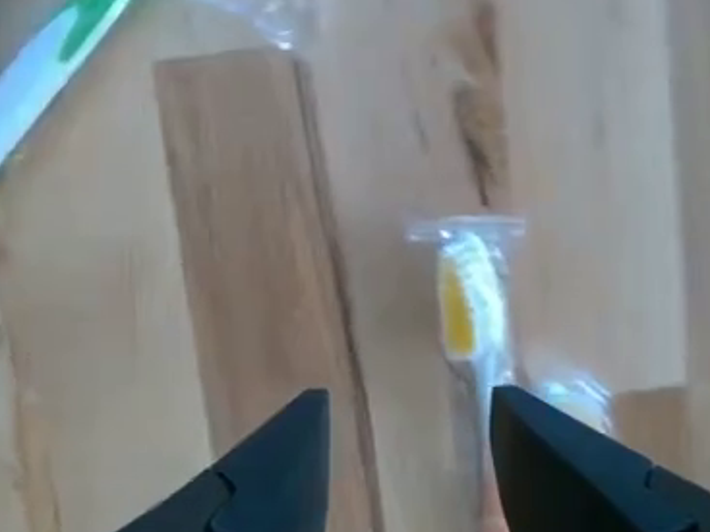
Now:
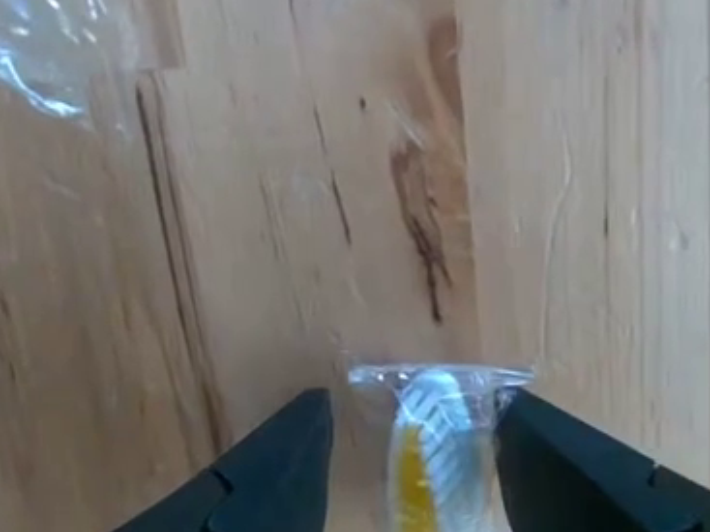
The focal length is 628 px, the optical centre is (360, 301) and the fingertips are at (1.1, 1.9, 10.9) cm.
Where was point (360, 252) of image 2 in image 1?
[432, 157]
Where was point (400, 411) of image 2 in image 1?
[446, 251]
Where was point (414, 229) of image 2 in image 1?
[468, 140]
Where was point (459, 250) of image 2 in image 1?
[498, 154]
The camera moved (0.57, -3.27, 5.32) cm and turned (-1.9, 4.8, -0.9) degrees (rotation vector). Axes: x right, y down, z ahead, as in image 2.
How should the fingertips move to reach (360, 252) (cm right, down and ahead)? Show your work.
In image 1: (432, 157)
Lens distortion: small
With the camera's turn undone = (432, 157) rotated by (1.9, -4.8, 0.9) degrees = (382, 137)
Shift in y = 137 - 252 = -115 px
Pixels from centre = 137 - 301 = -164 px
Depth = (focal length · move down - pixels from centre · move ahead) / shift = (628 · (-3.27) - (-164) · 5.32) / (-115) = (-2053.56 - (-872.48)) / (-115) = -1181.08 / (-115) = 10.3 cm
Right of the camera = (x - centre x) · depth / focal length = (360 - 360) · 10.3 / 628 = 0.0 cm
Down from the camera = (y - centre y) · depth / focal length = (252 - 301) · 10.3 / 628 = -0.8 cm
Offset = (right, down, depth) - fingertips = (0.0, -0.8, 10.3) - (1.1, 1.9, 10.9) = (-1.1, -2.7, -0.6) cm
Between the fingers? no
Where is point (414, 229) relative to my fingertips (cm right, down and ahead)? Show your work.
In image 1: (468, 140)
Lens distortion: small
With the camera's turn undone = (468, 140) rotated by (1.9, -4.8, 0.9) degrees = (418, 121)
Shift in y = 121 - 229 = -108 px
Pixels from centre = 121 - 301 = -180 px
Depth = (focal length · move down - pixels from centre · move ahead) / shift = (628 · (-3.27) - (-180) · 5.32) / (-108) = (-2053.56 - (-957.6)) / (-108) = -1095.96 / (-108) = 10.1 cm
Right of the camera = (x - centre x) · depth / focal length = (414 - 360) · 10.1 / 628 = 0.9 cm
Down from the camera = (y - centre y) · depth / focal length = (229 - 301) · 10.1 / 628 = -1.2 cm
Offset = (right, down, depth) - fingertips = (0.9, -1.2, 10.1) - (1.1, 1.9, 10.9) = (-0.2, -3.1, -0.8) cm
Between the fingers? no
